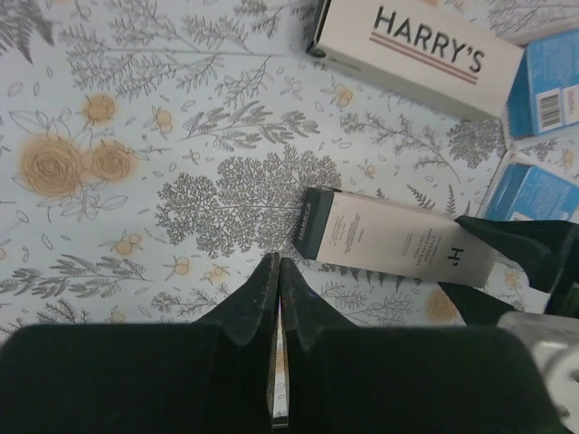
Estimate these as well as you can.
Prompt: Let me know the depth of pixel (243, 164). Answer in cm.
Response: The depth of pixel (243, 164) is 28.7 cm.

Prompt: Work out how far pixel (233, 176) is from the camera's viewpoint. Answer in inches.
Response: The distance between the lens and pixel (233, 176) is 11.3 in.

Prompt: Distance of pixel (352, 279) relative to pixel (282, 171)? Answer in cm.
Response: Measured point to point, pixel (282, 171) and pixel (352, 279) are 12.0 cm apart.

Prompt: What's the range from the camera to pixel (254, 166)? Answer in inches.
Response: In this image, the depth of pixel (254, 166) is roughly 11.4 in.

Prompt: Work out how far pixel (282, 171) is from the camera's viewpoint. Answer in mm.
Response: The distance from the camera to pixel (282, 171) is 295 mm.

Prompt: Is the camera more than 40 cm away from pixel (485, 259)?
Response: no

